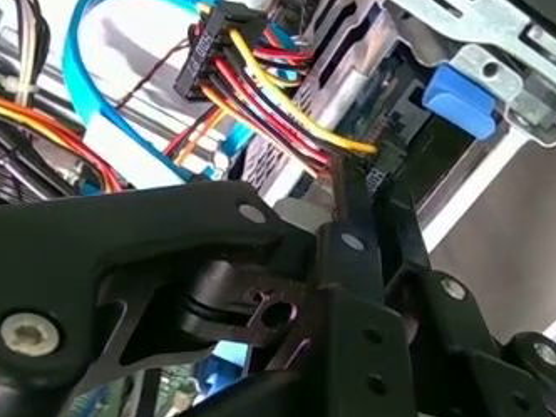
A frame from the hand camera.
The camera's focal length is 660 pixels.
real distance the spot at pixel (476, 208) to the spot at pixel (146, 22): 17 centimetres
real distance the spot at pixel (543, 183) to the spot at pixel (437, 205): 9 centimetres
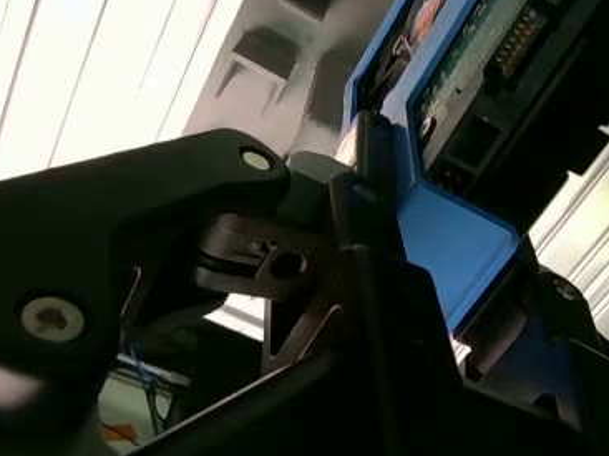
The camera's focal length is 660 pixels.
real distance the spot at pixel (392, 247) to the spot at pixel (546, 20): 5 centimetres
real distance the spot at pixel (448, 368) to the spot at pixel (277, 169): 5 centimetres
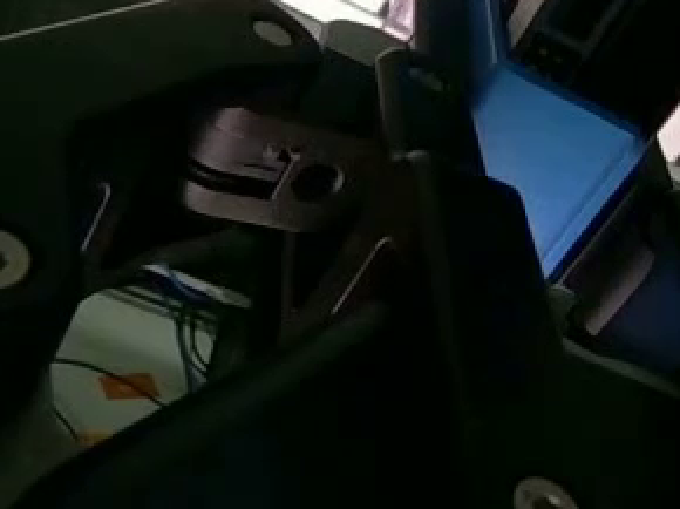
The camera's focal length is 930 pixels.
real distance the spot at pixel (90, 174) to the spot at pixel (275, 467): 4 centimetres
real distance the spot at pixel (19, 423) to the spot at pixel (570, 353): 5 centimetres
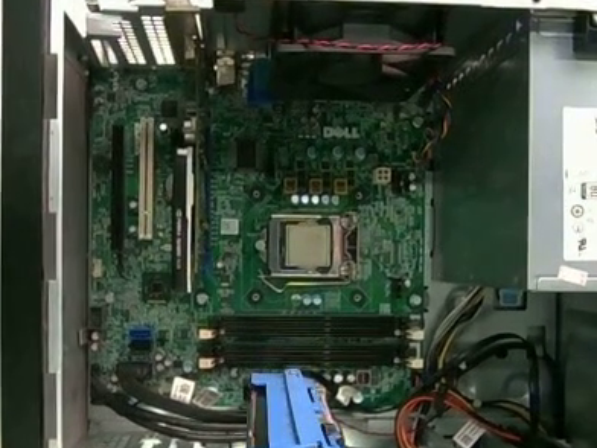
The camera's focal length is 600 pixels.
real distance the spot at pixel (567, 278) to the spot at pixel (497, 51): 14 centimetres
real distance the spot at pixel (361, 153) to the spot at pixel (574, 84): 16 centimetres
